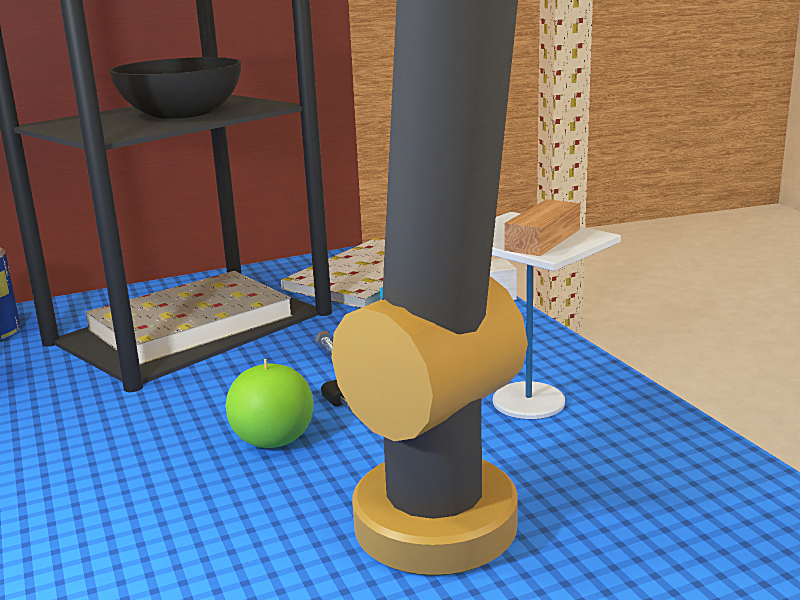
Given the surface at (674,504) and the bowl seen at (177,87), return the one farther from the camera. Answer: the bowl seen at (177,87)
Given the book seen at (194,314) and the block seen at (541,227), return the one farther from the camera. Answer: the book
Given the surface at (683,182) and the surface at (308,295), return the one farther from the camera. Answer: the surface at (683,182)
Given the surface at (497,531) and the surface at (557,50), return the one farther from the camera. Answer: the surface at (557,50)
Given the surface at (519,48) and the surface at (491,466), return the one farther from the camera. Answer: the surface at (519,48)
